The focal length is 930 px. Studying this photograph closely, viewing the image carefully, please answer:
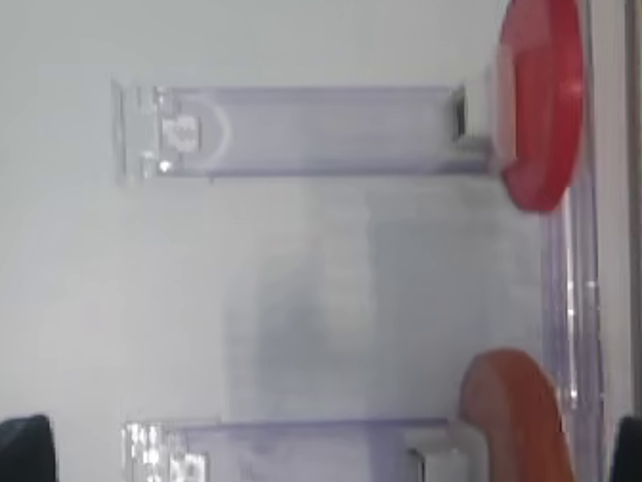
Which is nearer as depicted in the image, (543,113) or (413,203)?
(543,113)

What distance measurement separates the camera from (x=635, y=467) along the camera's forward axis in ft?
0.35

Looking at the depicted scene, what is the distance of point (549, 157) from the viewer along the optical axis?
30.1 centimetres

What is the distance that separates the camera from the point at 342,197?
1.204 ft

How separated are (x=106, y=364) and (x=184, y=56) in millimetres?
122

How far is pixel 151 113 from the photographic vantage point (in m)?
0.36

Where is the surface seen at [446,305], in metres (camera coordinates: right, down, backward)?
(0.050, 0.025, -0.369)

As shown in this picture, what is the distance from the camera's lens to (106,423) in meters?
0.36

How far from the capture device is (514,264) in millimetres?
372

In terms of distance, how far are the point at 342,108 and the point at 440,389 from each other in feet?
0.38

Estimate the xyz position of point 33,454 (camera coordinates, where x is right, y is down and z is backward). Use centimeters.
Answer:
(-3.3, 2.4, -10.8)

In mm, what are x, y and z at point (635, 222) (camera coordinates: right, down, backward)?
(126, -7, -375)

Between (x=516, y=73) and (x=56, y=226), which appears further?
(x=56, y=226)

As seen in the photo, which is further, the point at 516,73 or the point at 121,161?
the point at 121,161

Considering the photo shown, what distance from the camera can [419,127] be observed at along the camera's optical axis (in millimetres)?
370

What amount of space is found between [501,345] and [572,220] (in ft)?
0.19

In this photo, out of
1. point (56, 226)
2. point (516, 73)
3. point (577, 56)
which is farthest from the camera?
point (56, 226)

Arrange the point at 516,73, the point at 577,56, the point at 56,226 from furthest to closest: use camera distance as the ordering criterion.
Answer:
the point at 56,226 > the point at 516,73 > the point at 577,56

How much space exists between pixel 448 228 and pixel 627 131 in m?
0.08

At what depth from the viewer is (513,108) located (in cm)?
32.2

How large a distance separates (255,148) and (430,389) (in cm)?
11.7

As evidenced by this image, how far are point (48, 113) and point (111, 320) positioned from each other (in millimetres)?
82

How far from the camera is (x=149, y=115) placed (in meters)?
0.36
